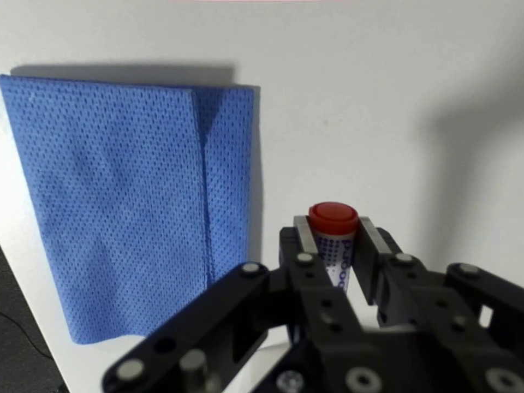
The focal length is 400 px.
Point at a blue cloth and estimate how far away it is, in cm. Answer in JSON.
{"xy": [134, 149], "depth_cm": 22.1}
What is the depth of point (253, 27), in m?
0.198
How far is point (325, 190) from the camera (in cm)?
24.1
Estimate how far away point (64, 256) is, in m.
0.263
